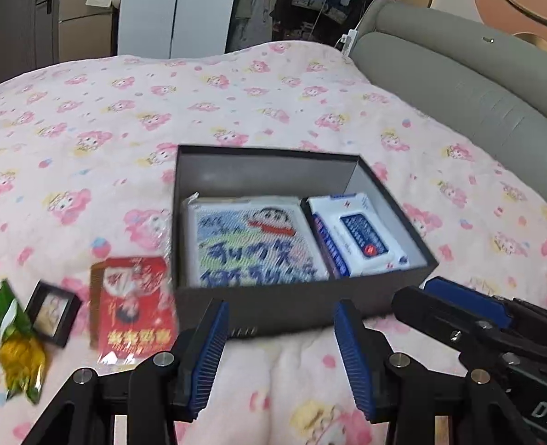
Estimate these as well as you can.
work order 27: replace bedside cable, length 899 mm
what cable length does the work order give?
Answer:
899 mm
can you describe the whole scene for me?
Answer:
a bed with a white and pink cartoon-print cover fills most of the view, and a dark open box on it holds two packets. to the left of the box are a red packet, a small dark item and something green and yellow. black gripper fingers reach in from the bottom, and a rounded grey-green edge runs along the upper right.
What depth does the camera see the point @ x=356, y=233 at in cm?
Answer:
approx. 37.2cm
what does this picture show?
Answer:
a dark open box with a couple of packets in it sits on a pink cartoon-print bed, with a black gripper in front.
